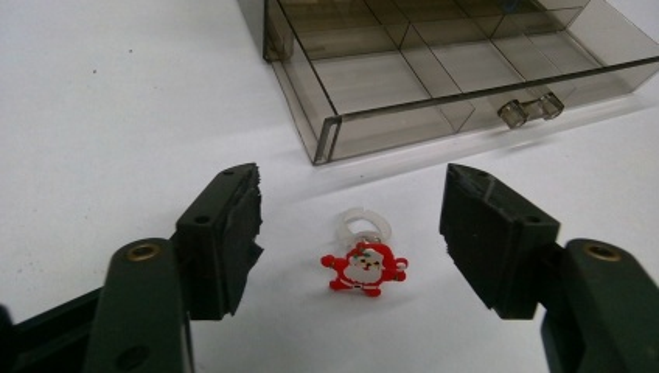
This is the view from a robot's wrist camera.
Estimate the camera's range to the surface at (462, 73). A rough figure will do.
Roughly 8 inches.
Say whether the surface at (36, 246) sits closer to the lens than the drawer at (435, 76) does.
yes
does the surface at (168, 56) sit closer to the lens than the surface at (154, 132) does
no
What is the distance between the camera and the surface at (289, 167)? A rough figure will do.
I'd estimate 6 inches.
